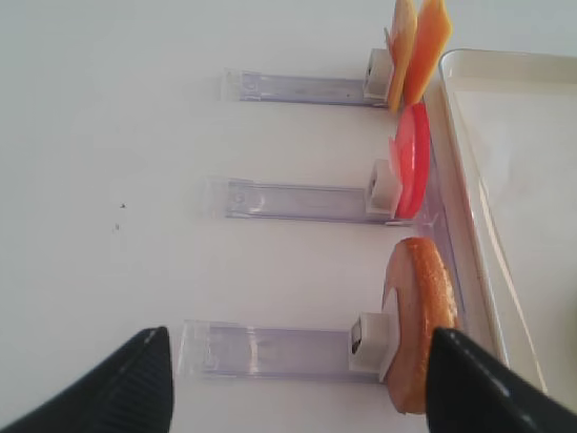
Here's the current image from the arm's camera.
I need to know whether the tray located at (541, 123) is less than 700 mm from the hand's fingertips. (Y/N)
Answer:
Y
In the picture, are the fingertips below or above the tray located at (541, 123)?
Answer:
below
